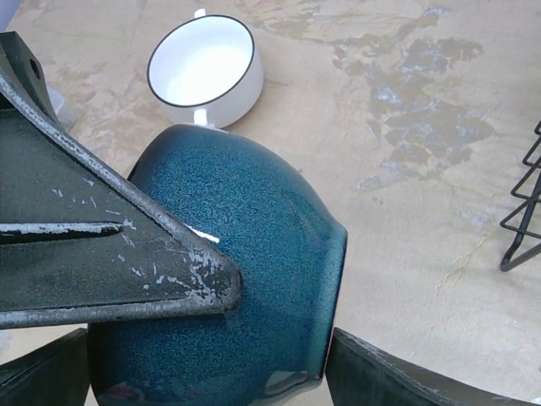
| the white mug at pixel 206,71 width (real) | 10.5 cm |
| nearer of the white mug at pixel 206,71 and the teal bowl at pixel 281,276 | the teal bowl |
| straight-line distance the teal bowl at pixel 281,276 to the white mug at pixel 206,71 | 35.0 cm |
